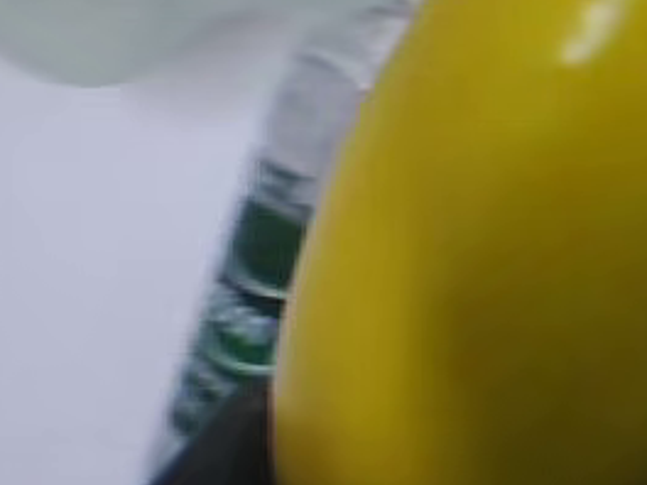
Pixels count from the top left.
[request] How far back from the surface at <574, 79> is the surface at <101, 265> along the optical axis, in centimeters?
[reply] 24.3 cm.
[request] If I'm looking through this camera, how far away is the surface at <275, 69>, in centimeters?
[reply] 30.5 cm.
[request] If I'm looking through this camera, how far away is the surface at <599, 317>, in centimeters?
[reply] 8.3 cm.
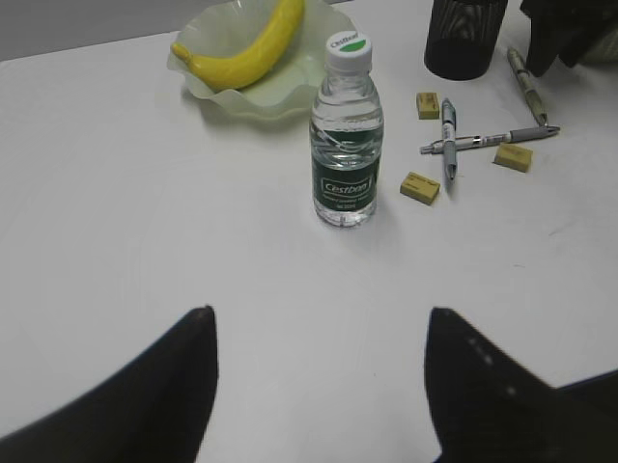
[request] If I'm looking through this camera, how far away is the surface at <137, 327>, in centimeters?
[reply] 38.1 cm.
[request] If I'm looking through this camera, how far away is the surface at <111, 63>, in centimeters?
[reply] 61.9 cm.
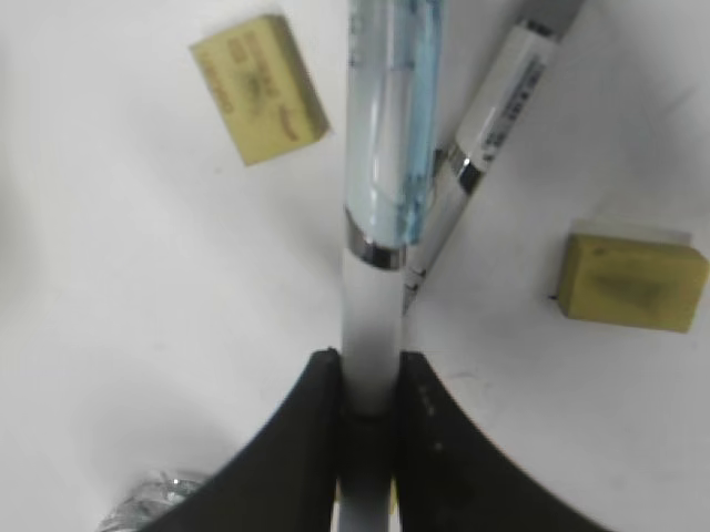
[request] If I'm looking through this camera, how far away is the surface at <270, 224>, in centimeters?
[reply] 16.0 cm.
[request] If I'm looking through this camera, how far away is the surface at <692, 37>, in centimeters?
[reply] 12.9 cm.
